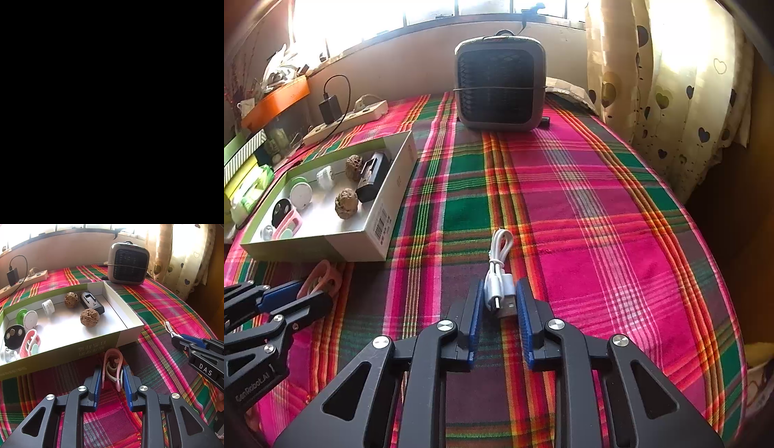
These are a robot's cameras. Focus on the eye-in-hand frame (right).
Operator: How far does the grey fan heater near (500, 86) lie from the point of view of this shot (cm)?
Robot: around 20.9 centimetres
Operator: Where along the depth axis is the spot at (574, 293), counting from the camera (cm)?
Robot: around 12.5 centimetres
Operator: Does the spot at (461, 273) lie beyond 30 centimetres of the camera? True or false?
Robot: false
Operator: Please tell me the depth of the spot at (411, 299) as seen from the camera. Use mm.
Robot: around 124 millimetres
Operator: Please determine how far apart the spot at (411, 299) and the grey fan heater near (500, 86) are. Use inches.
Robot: around 9.4 inches
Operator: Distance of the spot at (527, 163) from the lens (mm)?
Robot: around 214 millimetres
